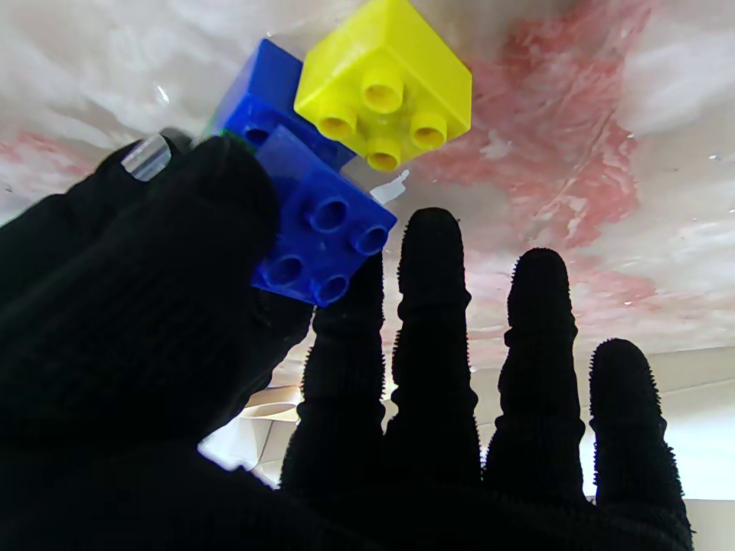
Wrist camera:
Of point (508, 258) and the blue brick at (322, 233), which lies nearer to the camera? The blue brick at (322, 233) is nearer the lens.
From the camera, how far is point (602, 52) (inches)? About 4.2 in from the camera.
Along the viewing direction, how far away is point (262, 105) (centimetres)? The depth is 10.4 cm.
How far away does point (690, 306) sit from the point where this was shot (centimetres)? 26.7 cm from the camera.
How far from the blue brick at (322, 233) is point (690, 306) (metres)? Around 0.289 m.
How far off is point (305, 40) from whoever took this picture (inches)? I'd estimate 4.5 in.
